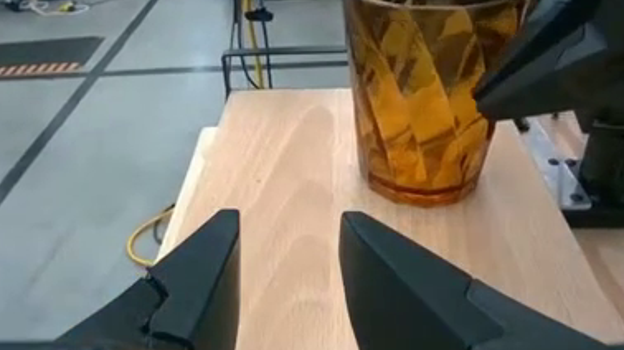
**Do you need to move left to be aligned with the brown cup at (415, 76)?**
no

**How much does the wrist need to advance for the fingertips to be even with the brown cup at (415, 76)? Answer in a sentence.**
Counting only the direction the gripper points, the brown cup at (415, 76) is ahead of the jaw tips by 5.6 in.

